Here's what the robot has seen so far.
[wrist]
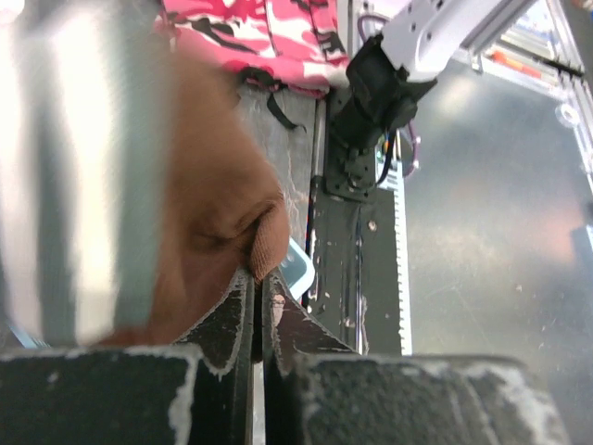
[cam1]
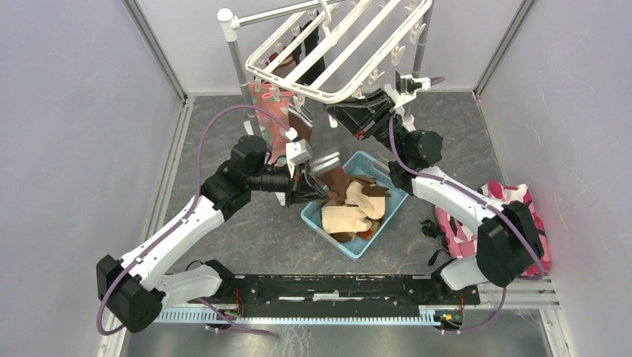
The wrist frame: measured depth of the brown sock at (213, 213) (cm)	14.2
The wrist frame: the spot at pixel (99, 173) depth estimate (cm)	12.2
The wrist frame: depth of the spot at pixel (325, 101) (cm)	56.6
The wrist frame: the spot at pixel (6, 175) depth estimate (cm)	10.9
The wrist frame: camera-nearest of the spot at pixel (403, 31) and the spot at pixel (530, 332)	spot at pixel (403, 31)
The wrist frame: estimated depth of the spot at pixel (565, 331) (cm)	55.6
